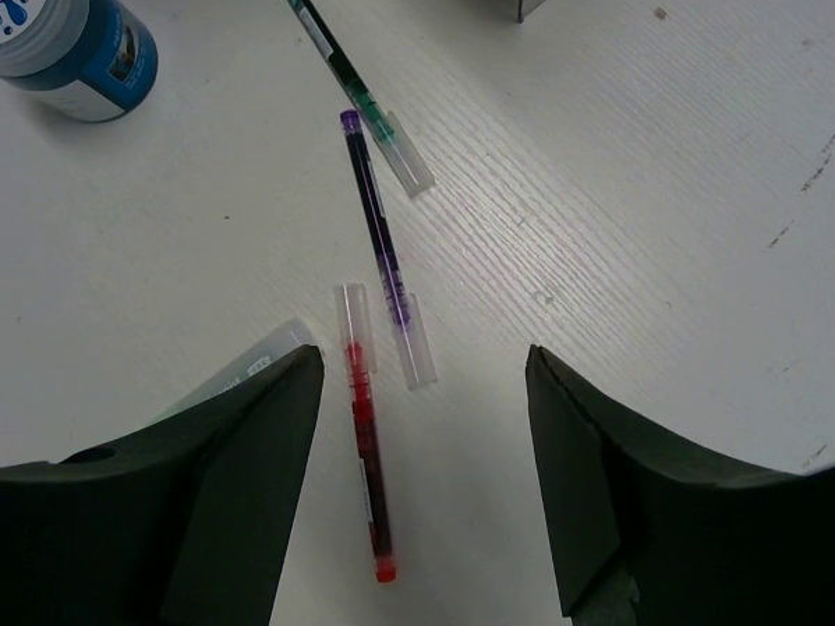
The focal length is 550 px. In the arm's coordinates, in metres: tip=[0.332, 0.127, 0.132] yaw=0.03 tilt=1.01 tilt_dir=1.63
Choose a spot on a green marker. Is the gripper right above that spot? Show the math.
Green marker: pixel (388, 134)
Where the gripper would land: (446, 364)
Gap right in the image: about -0.030 m
Gap up in the image: about 0.114 m
Image right, in the arm's axes = (cos(yaw), sin(yaw)) = (cos(0.03), sin(0.03)) = (1.000, 0.030)
Image up, in the arm's axes = (-sin(yaw), cos(yaw)) = (-0.030, 1.000)
Move = gap right * image right + gap up * image up = -0.030 * (1.000, 0.030) + 0.114 * (-0.030, 1.000) = (-0.033, 0.113) m
Goal = tip + move = (0.332, 0.127) + (-0.033, 0.113) = (0.299, 0.240) m
Distance to move = sqrt((-0.033)^2 + 0.113^2) = 0.118 m
Lined up (within 0.02 m)? 0.118 >= 0.02, so no
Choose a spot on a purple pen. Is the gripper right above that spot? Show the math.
Purple pen: pixel (410, 336)
Where the gripper would land: (446, 364)
Gap right in the image: about -0.018 m
Gap up in the image: about 0.014 m
Image right, in the arm's axes = (cos(yaw), sin(yaw)) = (cos(0.03), sin(0.03)) = (1.000, 0.030)
Image up, in the arm's axes = (-sin(yaw), cos(yaw)) = (-0.030, 1.000)
Move = gap right * image right + gap up * image up = -0.018 * (1.000, 0.030) + 0.014 * (-0.030, 1.000) = (-0.018, 0.013) m
Goal = tip + move = (0.332, 0.127) + (-0.018, 0.013) = (0.314, 0.140) m
Distance to move = sqrt((-0.018)^2 + 0.013^2) = 0.022 m
Lined up (within 0.02 m)? 0.022 >= 0.02, so no
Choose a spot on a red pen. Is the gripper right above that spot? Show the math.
Red pen: pixel (351, 294)
Where the gripper would land: (446, 364)
Gap right in the image: about -0.047 m
Gap up in the image: about 0.033 m
Image right, in the arm's axes = (cos(yaw), sin(yaw)) = (cos(0.03), sin(0.03)) = (1.000, 0.030)
Image up, in the arm's axes = (-sin(yaw), cos(yaw)) = (-0.030, 1.000)
Move = gap right * image right + gap up * image up = -0.047 * (1.000, 0.030) + 0.033 * (-0.030, 1.000) = (-0.048, 0.032) m
Goal = tip + move = (0.332, 0.127) + (-0.048, 0.032) = (0.284, 0.159) m
Distance to move = sqrt((-0.048)^2 + 0.032^2) = 0.058 m
Lined up (within 0.02 m)? 0.058 >= 0.02, so no
